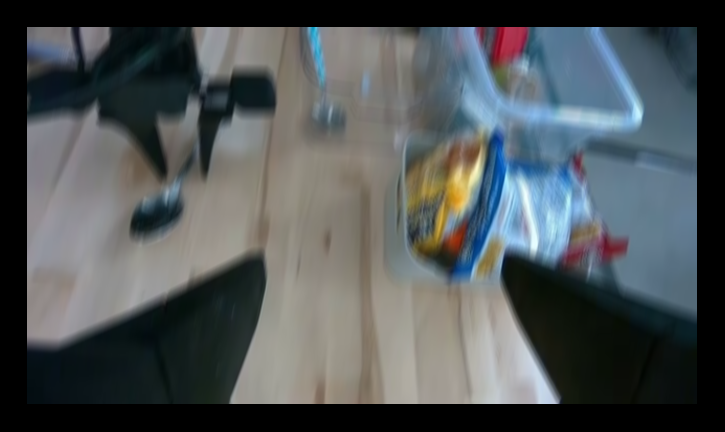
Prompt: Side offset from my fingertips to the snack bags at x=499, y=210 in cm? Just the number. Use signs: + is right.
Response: 10.9

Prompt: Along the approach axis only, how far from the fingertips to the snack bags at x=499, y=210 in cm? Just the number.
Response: 17.8

